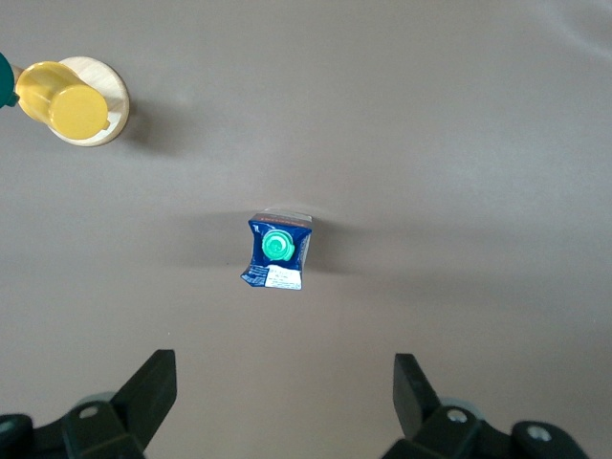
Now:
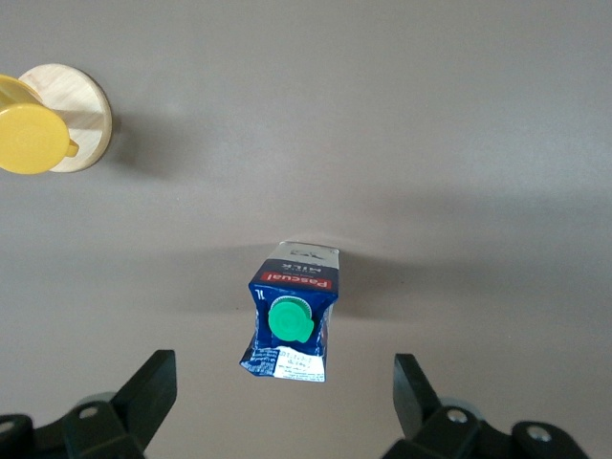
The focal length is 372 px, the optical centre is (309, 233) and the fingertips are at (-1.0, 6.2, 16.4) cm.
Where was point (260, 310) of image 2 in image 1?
[256, 239]
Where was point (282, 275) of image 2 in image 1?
[271, 218]
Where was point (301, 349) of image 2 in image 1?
[285, 266]
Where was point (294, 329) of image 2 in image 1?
[280, 251]
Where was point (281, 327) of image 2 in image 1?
[271, 250]
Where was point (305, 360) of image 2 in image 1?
[287, 274]
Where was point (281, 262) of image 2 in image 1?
[269, 214]
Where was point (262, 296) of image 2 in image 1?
[257, 230]
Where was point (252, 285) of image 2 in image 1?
[251, 222]
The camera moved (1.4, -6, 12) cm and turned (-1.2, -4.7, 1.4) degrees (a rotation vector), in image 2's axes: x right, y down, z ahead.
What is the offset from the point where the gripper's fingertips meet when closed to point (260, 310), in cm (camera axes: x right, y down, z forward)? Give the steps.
Match in image 1: (256, 239)
Lens distortion: small
Without the rotation = (256, 239) rotated by (1.2, 4.7, -1.4) degrees = (287, 232)
Shift in y = 232 - 310 = -78 px
Pixels from centre = 232 - 233 = -1 px
Depth = (focal length · move down - pixels from centre · move ahead) / shift = (372 · (-6) - (-1) · 12) / (-78) = (-2232 - (-12)) / (-78) = -2220 / (-78) = 28.5 cm
Right of the camera = (x - centre x) · depth / focal length = (260 - 309) · 28.5 / 372 = -3.8 cm
Down from the camera = (y - centre y) · depth / focal length = (310 - 233) · 28.5 / 372 = 5.9 cm
Offset = (right, down, depth) - fingertips = (-3.8, 5.9, 28.5) - (-1.0, 6.2, 16.4) = (-2.8, -0.3, 12.1) cm
If I closed now, would that point be between the fingertips? no
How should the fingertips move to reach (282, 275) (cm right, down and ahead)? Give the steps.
Match in image 1: (271, 218)
Lens distortion: small
Without the rotation = (271, 218) rotated by (1.2, 4.7, -1.4) degrees = (301, 211)
Shift in y = 211 - 275 = -64 px
Pixels from centre = 211 - 233 = -22 px
Depth = (focal length · move down - pixels from centre · move ahead) / shift = (372 · (-6) - (-22) · 12) / (-64) = (-2232 - (-264)) / (-64) = -1968 / (-64) = 30.8 cm
Right of the camera = (x - centre x) · depth / focal length = (282 - 309) · 30.8 / 372 = -2.2 cm
Down from the camera = (y - centre y) · depth / focal length = (275 - 233) · 30.8 / 372 = 3.5 cm
Offset = (right, down, depth) - fingertips = (-2.2, 3.5, 30.8) - (-1.0, 6.2, 16.4) = (-1.2, -2.7, 14.4) cm
If I closed now, would that point be between the fingertips? no
